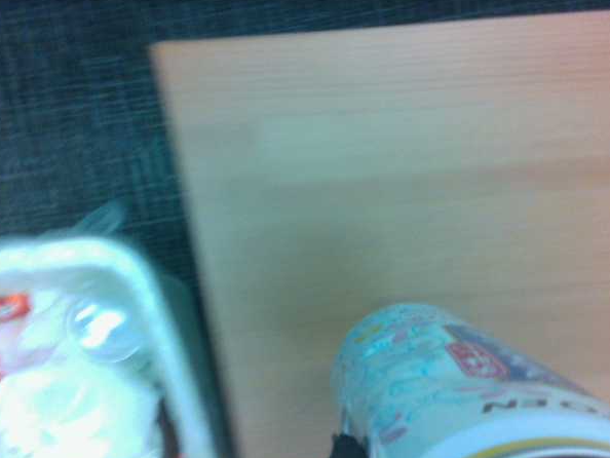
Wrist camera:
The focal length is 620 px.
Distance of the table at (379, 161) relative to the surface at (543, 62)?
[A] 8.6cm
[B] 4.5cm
A
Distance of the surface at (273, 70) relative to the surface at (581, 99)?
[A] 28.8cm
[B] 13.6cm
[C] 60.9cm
B
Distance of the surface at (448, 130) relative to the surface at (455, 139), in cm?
0.5cm
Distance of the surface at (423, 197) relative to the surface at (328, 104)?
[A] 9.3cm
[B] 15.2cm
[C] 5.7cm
C
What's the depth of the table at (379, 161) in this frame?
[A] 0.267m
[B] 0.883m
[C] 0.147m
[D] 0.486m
A
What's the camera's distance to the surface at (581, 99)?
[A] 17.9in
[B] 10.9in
B
